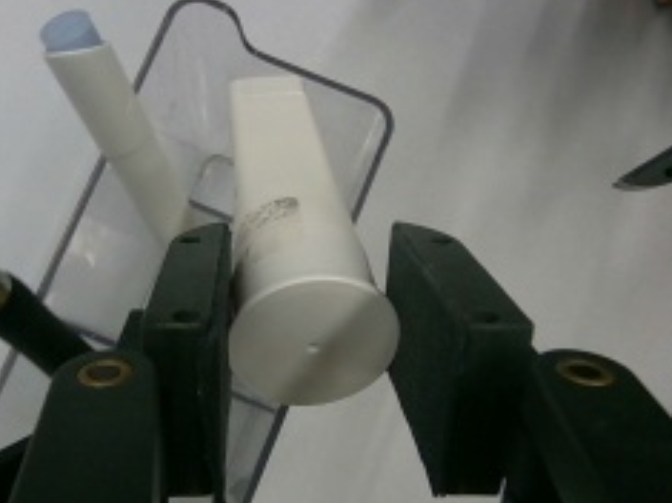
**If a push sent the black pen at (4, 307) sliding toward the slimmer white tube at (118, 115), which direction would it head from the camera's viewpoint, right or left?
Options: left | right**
right

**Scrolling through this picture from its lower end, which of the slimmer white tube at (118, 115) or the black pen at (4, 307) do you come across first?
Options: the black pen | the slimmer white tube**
the black pen

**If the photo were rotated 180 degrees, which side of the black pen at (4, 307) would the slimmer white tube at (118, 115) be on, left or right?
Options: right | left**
left

